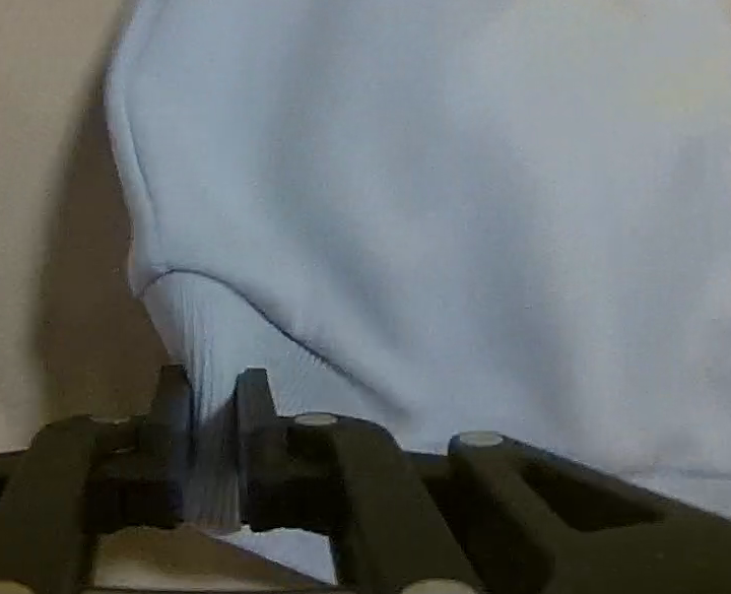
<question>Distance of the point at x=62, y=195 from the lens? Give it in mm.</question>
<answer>187 mm</answer>
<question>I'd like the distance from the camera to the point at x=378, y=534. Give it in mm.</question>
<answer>80 mm</answer>
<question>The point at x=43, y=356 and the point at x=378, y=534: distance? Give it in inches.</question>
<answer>5.1 in</answer>
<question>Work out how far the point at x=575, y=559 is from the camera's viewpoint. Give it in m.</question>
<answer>0.073 m</answer>
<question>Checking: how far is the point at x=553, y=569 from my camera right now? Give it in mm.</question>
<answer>73 mm</answer>
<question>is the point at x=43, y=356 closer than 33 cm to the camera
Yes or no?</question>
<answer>yes</answer>
